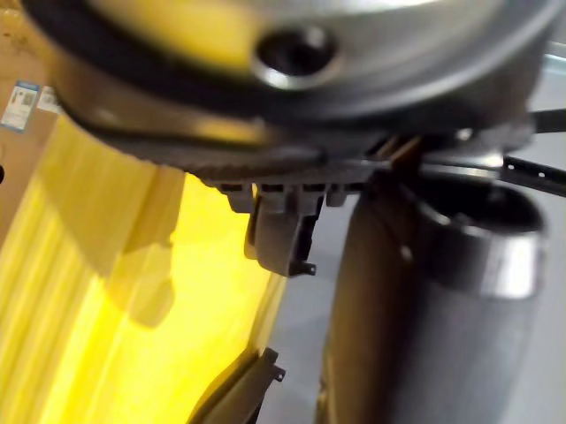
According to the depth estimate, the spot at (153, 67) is 0.046 m from the camera.
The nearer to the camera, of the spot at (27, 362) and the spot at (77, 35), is the spot at (77, 35).
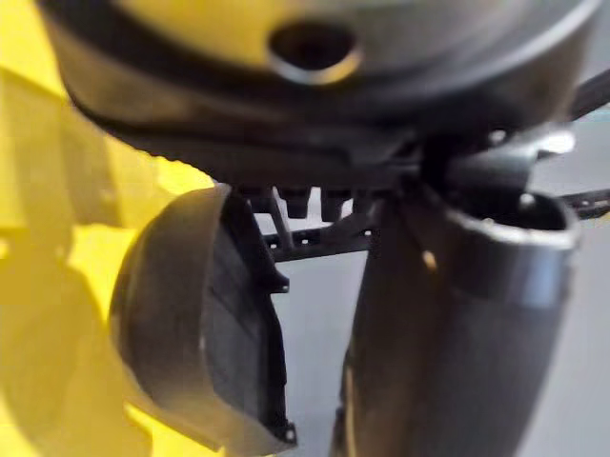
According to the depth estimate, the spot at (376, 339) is 0.067 m from the camera.
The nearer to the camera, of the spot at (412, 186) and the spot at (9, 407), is the spot at (412, 186).
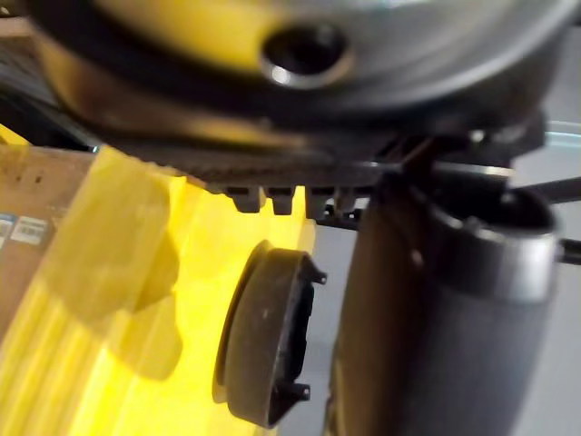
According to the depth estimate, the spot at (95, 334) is 0.110 m from the camera.
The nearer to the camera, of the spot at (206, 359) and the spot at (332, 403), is the spot at (332, 403).
